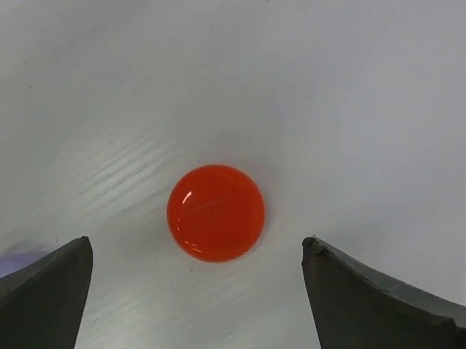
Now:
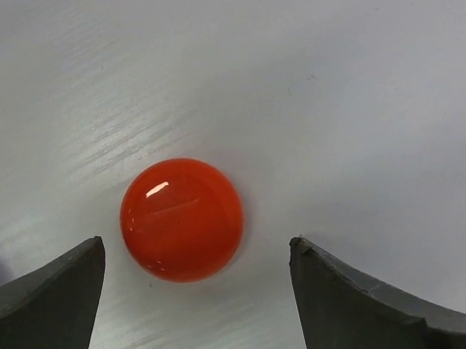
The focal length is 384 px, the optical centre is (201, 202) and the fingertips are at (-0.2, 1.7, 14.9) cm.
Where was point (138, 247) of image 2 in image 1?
[183, 236]
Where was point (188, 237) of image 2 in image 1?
[222, 225]
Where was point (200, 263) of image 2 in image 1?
[233, 245]
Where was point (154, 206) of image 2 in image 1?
[194, 203]
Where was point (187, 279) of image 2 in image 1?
[223, 260]
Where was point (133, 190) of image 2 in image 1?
[177, 191]
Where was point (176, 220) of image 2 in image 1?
[212, 212]
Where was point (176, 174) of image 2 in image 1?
[210, 177]
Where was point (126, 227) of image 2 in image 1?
[172, 221]
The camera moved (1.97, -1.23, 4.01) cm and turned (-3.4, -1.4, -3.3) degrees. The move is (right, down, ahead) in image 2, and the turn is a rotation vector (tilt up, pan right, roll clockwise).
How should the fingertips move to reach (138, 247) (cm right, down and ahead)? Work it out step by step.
In image 1: (183, 236)
Lens distortion: small
Without the rotation = (183, 236) rotated by (3.4, 1.4, 3.3) degrees = (191, 212)
Disparity in x = 191 - 138 = 53 px
Pixels from centre = 191 - 201 = -10 px
Depth = (focal length * move right - pixels from centre * move ahead) / disparity = (384 * 1.97 - (-10) * 4.01) / 53 = (756.48 - (-40.1)) / 53 = 796.58 / 53 = 15.0 cm
Right of the camera = (x - centre x) * depth / focal length = (138 - 201) * 15.0 / 384 = -2.5 cm
Down from the camera = (y - centre y) * depth / focal length = (247 - 202) * 15.0 / 384 = 1.8 cm
From the fingertips = (right, down, depth) - fingertips = (-2.5, 1.8, 15.0) - (-0.2, 1.7, 14.9) = (-2.3, 0.1, 0.1) cm
Is that point where the fingertips would close? maybe
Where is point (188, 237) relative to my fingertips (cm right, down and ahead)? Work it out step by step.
In image 1: (222, 225)
Lens distortion: small
Without the rotation = (222, 225) rotated by (3.4, 1.4, 3.3) degrees = (231, 204)
Disparity in x = 231 - 188 = 43 px
Pixels from centre = 231 - 201 = 30 px
Depth = (focal length * move right - pixels from centre * move ahead) / disparity = (384 * 1.97 - 30 * 4.01) / 43 = (756.48 - 120.3) / 43 = 636.18 / 43 = 14.8 cm
Right of the camera = (x - centre x) * depth / focal length = (188 - 201) * 14.8 / 384 = -0.5 cm
Down from the camera = (y - centre y) * depth / focal length = (237 - 202) * 14.8 / 384 = 1.3 cm
From the fingertips = (right, down, depth) - fingertips = (-0.5, 1.3, 14.8) - (-0.2, 1.7, 14.9) = (-0.3, -0.4, -0.1) cm
Is that point where the fingertips would close? yes
